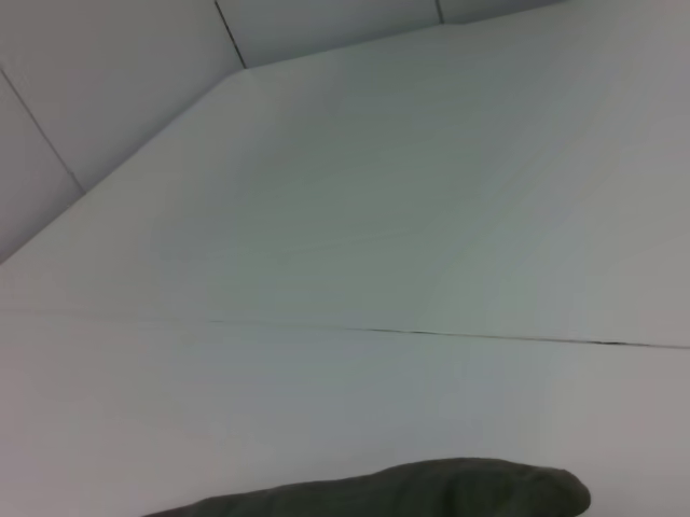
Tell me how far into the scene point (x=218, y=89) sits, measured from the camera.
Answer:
The distance between the lens and point (x=218, y=89) is 109.2 centimetres.
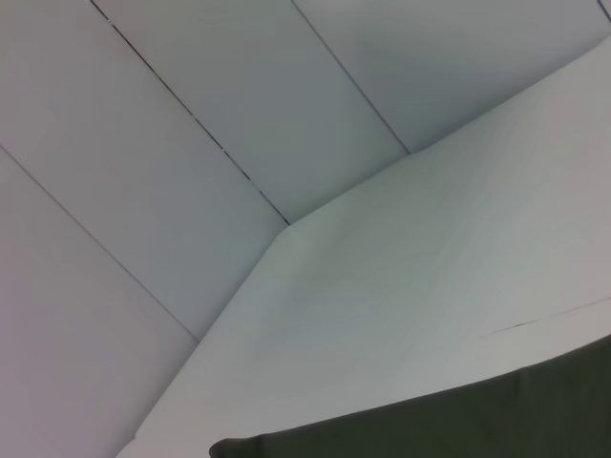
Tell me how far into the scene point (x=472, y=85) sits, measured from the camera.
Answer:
The distance between the lens and point (x=472, y=85) is 100.2 centimetres.
